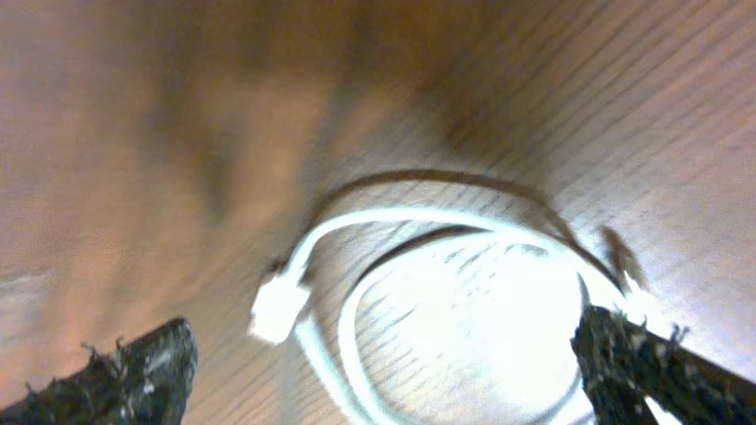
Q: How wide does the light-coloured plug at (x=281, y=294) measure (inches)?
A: About 0.6 inches.
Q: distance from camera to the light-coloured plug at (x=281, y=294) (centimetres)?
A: It's roughly 13.1 centimetres from the lens.
